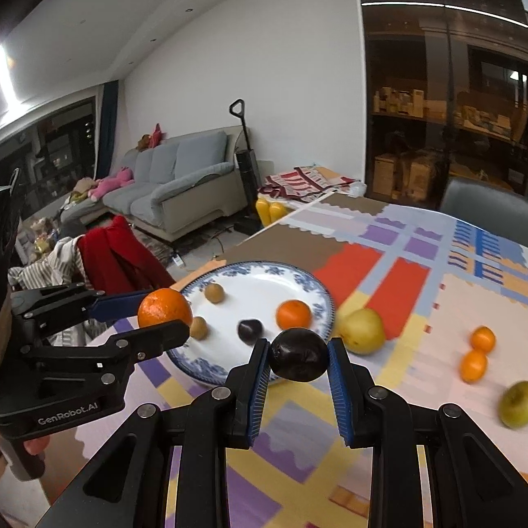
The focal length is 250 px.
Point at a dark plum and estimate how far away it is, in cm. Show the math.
Location: (300, 354)
Endpoints: (299, 327), (299, 381)
Apparent size = 381 − 327 = 54 px
Real size ≈ 2.5 cm
Depth = focal length × real size ÷ apparent size = 250 × 2.5 ÷ 54 = 11.6 cm
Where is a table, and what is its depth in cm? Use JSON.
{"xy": [479, 291], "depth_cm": 32.5}
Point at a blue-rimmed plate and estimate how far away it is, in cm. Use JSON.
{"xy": [196, 370], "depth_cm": 23.1}
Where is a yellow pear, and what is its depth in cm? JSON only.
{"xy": [362, 330], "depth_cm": 23.7}
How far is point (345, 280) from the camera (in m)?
0.363
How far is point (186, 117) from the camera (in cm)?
213.6
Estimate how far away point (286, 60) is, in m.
1.302
